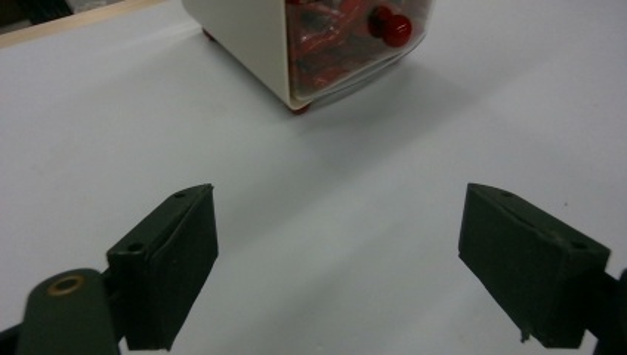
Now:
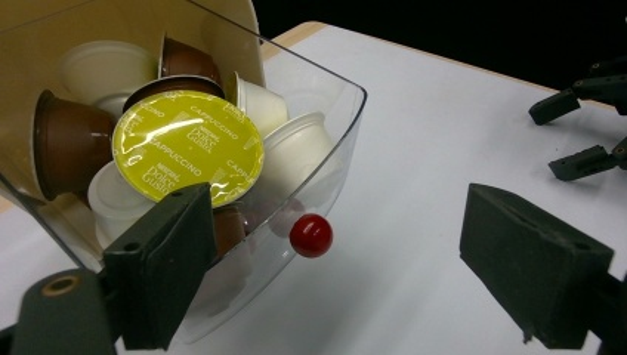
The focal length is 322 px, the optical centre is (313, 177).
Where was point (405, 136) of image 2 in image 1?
[552, 19]
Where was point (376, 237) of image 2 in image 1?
[517, 96]
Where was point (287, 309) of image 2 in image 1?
[416, 136]
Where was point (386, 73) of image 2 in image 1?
out of view
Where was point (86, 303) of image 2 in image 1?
on the gripper
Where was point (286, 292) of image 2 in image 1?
[414, 122]
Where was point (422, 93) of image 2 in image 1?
out of view
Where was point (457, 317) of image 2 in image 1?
[616, 179]
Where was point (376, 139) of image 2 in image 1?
[517, 17]
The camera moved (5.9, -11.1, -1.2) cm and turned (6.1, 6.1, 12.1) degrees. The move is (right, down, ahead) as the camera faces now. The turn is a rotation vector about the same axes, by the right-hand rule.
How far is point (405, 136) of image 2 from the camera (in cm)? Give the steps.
Same point in image 1: (552, 19)
Lens distortion: small
With the camera's turn undone = (552, 19) rotated by (-6.1, -6.1, -12.1) degrees = (463, 30)
Parallax in y = 30 − 136 = -106 px
Pixels from centre = 30 − 177 = -147 px
Depth = (focal length × move down − pixels from centre × move ahead) / parallax = (322 × (-11.1) − (-147) × (-1.2)) / (-106) = (-3574.2 − 176.4) / (-106) = -3750.6 / (-106) = 35.4 cm
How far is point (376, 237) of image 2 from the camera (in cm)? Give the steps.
Same point in image 1: (517, 96)
Lens distortion: small
With the camera's turn undone = (517, 96) rotated by (-6.1, -6.1, -12.1) degrees = (452, 101)
Parallax in y = 101 − 237 = -136 px
Pixels from centre = 101 − 177 = -76 px
Depth = (focal length × move down − pixels from centre × move ahead) / parallax = (322 × (-11.1) − (-76) × (-1.2)) / (-136) = (-3574.2 − 91.2) / (-136) = -3665.4 / (-136) = 27.0 cm
